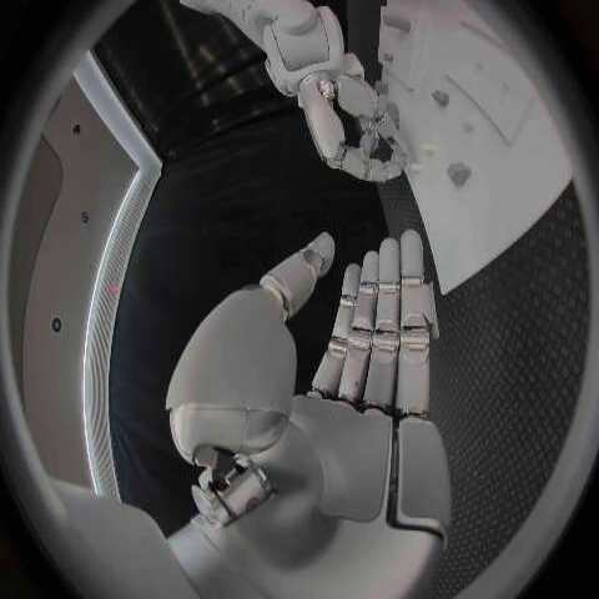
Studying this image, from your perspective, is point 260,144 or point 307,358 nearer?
point 307,358

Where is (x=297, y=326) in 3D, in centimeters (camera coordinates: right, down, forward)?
(-1.9, 7.4, 60.7)

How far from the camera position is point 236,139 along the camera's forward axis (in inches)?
42.36

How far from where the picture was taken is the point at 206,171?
100.1cm

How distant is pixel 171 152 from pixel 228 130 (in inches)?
26.97

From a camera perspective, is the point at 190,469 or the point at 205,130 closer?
the point at 190,469

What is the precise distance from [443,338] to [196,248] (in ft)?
3.279

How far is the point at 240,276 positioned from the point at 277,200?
1.196 ft

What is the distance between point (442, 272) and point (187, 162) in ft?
5.851

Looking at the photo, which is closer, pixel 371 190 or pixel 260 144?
pixel 371 190

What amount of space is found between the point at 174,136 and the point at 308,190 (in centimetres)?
147.5

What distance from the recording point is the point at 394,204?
1.067 feet

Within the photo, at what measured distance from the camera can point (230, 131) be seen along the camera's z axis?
114.5cm

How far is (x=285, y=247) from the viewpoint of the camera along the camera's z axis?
2.342 feet

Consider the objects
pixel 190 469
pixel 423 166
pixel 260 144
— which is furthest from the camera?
pixel 260 144

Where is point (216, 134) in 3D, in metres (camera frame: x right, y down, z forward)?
(-0.774, -1.191, 1.134)

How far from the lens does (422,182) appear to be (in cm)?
19.5

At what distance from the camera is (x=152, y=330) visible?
26.69 inches

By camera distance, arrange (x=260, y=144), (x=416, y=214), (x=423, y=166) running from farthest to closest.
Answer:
(x=260, y=144)
(x=416, y=214)
(x=423, y=166)

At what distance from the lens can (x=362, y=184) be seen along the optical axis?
0.752m

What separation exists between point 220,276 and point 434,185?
0.775 m

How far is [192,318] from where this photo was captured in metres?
0.671

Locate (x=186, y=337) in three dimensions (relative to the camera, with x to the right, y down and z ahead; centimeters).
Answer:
(-51.5, 13.2, 64.7)
